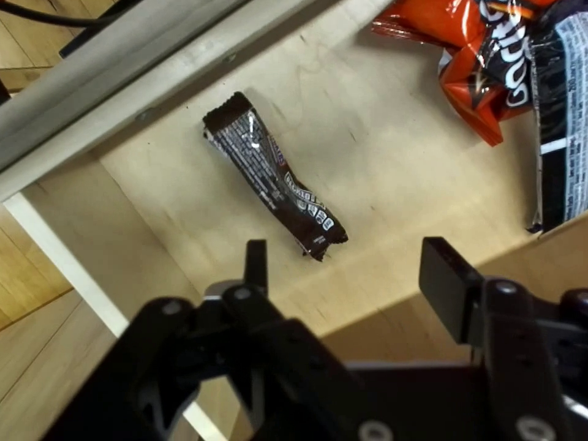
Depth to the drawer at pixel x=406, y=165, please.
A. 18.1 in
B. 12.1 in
B. 12.1 in
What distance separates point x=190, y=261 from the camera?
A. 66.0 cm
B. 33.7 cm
B. 33.7 cm
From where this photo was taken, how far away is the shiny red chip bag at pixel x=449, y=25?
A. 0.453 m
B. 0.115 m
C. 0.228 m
C. 0.228 m
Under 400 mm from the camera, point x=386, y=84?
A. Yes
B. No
A. Yes
